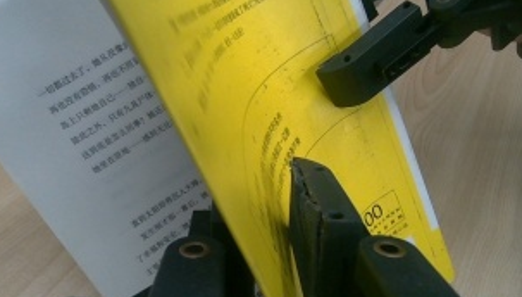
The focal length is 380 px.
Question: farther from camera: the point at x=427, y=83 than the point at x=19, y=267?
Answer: yes

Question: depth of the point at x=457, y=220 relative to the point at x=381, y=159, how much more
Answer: Looks like 9.8 centimeters.

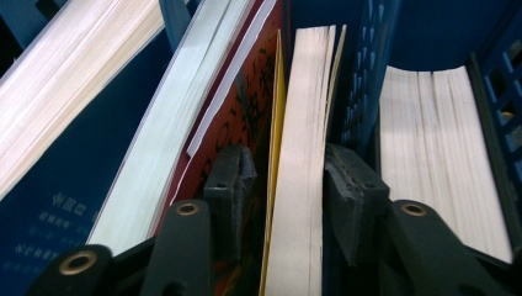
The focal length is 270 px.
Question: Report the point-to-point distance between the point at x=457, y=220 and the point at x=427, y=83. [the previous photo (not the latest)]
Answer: Looks like 14.4 centimeters.

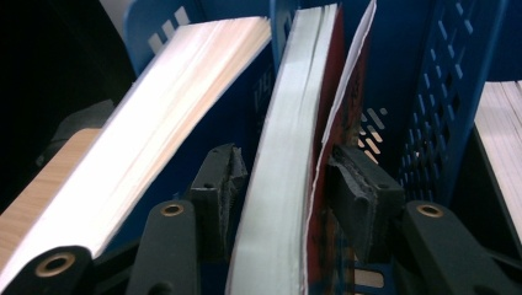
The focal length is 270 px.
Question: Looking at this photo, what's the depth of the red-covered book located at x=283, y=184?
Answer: It's about 7.9 centimeters away.

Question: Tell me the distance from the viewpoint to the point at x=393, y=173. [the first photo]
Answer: Around 17.9 centimeters.

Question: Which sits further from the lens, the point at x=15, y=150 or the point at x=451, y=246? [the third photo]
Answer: I think the point at x=15, y=150.

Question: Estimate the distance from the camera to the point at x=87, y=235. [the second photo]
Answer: Approximately 11.9 centimeters.

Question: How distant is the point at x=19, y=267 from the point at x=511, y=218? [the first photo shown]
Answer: I get 32.5 centimeters.

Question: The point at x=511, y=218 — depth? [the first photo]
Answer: Approximately 28.8 centimeters.

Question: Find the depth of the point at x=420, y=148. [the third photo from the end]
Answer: The point at x=420, y=148 sits about 30.7 centimeters away.

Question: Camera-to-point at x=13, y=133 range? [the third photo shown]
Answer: Maybe 127.9 centimeters.

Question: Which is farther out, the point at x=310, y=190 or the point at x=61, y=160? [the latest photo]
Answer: The point at x=61, y=160 sits farther back.

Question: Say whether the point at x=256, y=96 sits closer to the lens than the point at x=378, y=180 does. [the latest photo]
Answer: no

